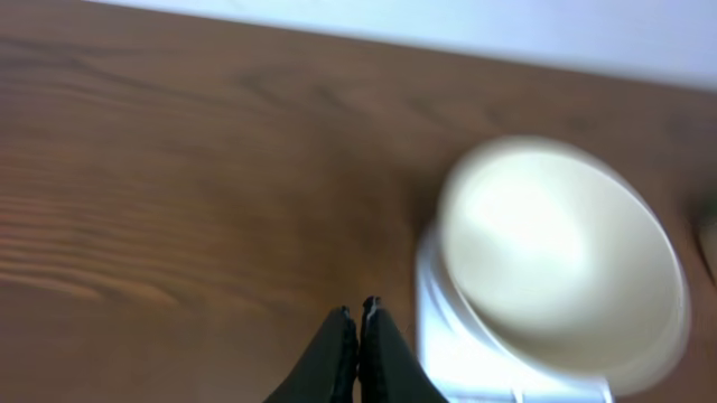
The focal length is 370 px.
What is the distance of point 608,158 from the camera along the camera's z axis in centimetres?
42.3

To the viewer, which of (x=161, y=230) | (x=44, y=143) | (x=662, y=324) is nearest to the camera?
(x=662, y=324)

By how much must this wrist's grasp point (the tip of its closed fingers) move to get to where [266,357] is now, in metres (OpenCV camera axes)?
(-0.074, 0.088, 0.188)

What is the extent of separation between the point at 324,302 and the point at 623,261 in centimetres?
24.0

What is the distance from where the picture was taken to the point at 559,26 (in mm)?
433

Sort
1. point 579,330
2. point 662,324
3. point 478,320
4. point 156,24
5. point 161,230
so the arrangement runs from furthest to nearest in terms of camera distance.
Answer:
point 156,24 > point 161,230 > point 579,330 > point 662,324 > point 478,320

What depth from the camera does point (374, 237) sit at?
34.1 centimetres

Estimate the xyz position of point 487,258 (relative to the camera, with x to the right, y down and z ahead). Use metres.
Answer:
(0.104, 0.046, 0.300)

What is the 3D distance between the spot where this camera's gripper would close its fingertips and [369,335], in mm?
16

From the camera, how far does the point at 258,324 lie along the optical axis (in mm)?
294

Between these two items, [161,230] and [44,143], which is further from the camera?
[44,143]

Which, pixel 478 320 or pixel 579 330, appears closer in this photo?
pixel 478 320

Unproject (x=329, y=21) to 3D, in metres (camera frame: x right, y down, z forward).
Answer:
(-0.039, -0.221, 0.444)

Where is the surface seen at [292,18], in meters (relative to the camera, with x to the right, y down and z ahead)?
(-0.084, -0.225, 0.443)

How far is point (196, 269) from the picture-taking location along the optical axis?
1.011ft

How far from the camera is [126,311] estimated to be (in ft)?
0.939

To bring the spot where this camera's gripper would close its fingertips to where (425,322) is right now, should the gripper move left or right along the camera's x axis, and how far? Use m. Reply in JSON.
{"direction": "right", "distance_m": 0.052}

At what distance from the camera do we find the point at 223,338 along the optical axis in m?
0.286

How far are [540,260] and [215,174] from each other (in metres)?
0.307

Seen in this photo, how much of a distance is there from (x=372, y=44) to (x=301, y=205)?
246mm

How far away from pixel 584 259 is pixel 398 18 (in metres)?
0.331

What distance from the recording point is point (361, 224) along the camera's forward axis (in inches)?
13.62

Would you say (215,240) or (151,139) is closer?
(215,240)

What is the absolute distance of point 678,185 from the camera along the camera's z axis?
41.7 cm

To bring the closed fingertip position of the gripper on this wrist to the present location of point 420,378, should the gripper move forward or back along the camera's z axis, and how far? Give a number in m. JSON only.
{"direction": "back", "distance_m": 0.034}

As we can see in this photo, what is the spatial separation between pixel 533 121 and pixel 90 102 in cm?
49.4

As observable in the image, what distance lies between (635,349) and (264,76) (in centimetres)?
42.0
